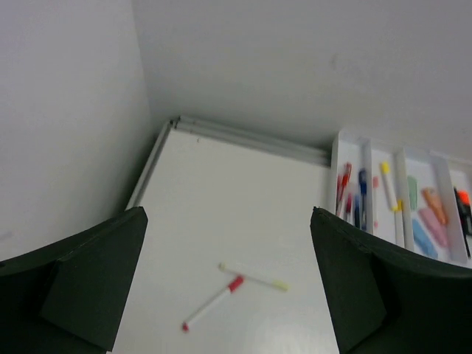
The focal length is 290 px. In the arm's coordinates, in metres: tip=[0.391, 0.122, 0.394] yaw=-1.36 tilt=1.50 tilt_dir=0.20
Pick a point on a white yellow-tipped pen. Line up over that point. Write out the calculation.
White yellow-tipped pen: at (237, 269)
Spot straight below the gripper: (203, 329)
Offset right in the picture: about 0.053 m
Offset up in the picture: about 0.093 m
Picture right, in the arm's axes = (cos(yaw), sin(yaw)) = (cos(-1.36), sin(-1.36)) = (0.209, -0.978)
Picture up, in the arm's axes = (-sin(yaw), cos(yaw)) = (0.978, 0.209)
Move = offset right * picture right + offset up * picture up = 0.053 * (0.209, -0.978) + 0.093 * (0.978, 0.209) = (0.102, -0.032) m
Goal = tip + move = (0.391, 0.122) + (0.102, -0.032) = (0.493, 0.090) m
Distance to move = sqrt(0.102^2 + (-0.032)^2) = 0.107 m
Lined up already (within 0.02 m)? 0.107 >= 0.02, so no
